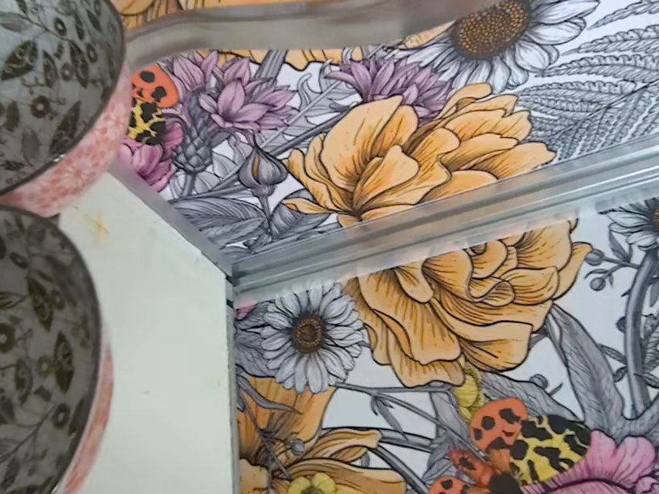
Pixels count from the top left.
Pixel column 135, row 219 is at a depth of 43.3 centimeters.
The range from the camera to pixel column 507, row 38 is 43.5 centimeters.
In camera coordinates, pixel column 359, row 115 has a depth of 47.8 centimeters.
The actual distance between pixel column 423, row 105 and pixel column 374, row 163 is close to 7.7 centimeters.
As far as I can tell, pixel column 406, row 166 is 54.8 centimeters from the camera.
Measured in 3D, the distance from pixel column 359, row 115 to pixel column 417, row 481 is 31.7 centimeters.
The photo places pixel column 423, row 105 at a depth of 47.9 centimeters.
